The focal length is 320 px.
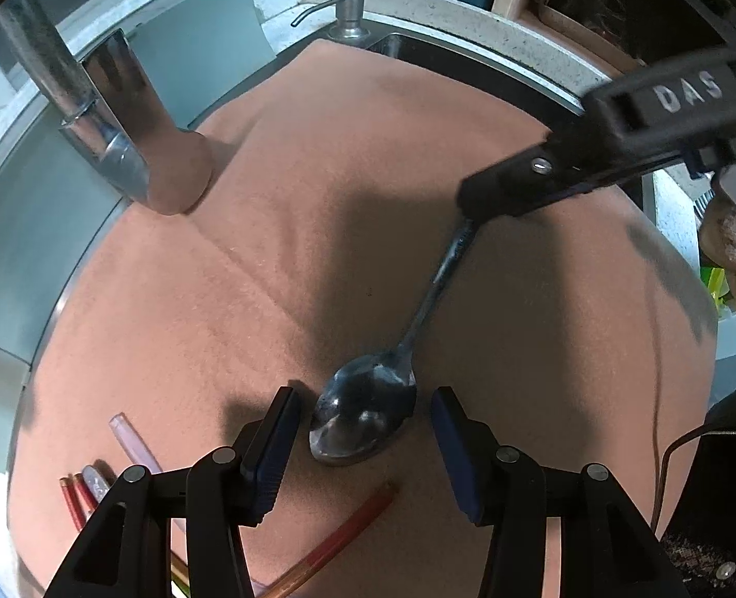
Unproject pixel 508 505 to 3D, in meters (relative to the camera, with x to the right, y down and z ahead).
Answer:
(0.031, 0.044, 0.053)

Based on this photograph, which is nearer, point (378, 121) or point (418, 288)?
point (418, 288)

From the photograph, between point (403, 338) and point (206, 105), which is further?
point (206, 105)

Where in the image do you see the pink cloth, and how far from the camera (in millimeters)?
[372,174], 152 millimeters

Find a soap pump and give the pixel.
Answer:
(349,14)

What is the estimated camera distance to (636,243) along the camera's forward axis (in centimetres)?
15.1

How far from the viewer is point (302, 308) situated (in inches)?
5.13

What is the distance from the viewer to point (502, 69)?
25.1 cm

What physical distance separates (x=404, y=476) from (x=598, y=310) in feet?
0.420

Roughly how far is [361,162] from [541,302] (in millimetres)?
114

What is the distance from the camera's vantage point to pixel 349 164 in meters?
0.154

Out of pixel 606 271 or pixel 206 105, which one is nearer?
pixel 606 271

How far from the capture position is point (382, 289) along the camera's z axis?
5.28 inches

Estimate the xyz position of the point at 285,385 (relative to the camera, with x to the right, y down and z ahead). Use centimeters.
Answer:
(-3.3, 3.4, 12.1)

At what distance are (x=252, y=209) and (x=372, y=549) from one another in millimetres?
164

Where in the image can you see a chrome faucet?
(113, 139)

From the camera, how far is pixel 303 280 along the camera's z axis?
0.134 metres

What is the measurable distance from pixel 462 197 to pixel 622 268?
12.0 centimetres

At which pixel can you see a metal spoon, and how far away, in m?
(366, 408), 0.114 m

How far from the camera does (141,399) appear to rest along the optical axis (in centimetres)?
11.4

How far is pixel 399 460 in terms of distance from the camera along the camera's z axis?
4.46 inches
